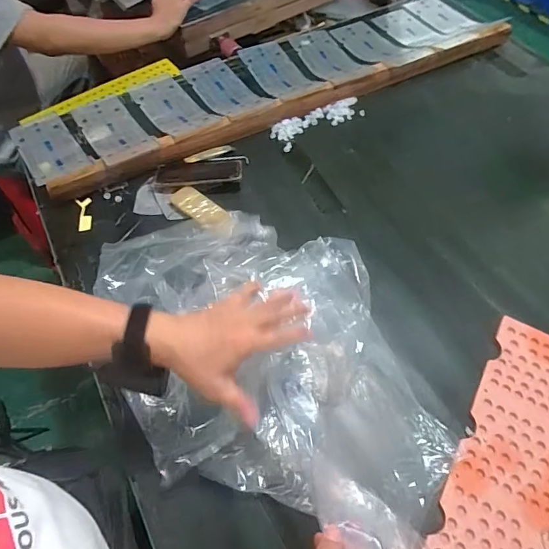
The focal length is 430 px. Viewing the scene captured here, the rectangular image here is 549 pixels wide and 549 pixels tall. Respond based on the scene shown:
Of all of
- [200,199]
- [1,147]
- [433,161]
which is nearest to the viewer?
[200,199]

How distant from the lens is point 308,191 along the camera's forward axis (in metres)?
0.771

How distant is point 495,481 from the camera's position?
1.758 ft

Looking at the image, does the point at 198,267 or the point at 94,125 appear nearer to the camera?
the point at 198,267

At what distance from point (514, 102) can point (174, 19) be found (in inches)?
30.96

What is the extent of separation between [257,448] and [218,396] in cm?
15.6

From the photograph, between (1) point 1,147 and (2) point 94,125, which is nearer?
(2) point 94,125

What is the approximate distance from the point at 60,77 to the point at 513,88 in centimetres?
132.3

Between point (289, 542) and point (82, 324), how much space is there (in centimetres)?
35.3

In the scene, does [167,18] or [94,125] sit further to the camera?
[167,18]

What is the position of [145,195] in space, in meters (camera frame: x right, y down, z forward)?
(-0.234, -0.144, 0.760)

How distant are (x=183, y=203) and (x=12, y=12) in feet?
1.933

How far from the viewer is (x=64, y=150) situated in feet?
2.682

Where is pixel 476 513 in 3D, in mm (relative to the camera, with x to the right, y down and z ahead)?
(237, 280, 519)

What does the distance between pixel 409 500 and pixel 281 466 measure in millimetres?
152

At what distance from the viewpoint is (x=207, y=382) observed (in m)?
0.423

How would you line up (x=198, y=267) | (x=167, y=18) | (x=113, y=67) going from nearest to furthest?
(x=198, y=267) → (x=167, y=18) → (x=113, y=67)

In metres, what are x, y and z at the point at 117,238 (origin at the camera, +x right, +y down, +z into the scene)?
(-0.273, -0.064, 0.734)

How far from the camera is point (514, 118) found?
2.826ft

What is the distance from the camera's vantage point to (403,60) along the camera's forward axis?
90.3cm

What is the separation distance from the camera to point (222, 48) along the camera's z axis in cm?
103.8

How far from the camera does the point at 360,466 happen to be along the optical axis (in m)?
0.526

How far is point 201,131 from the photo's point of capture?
803 mm
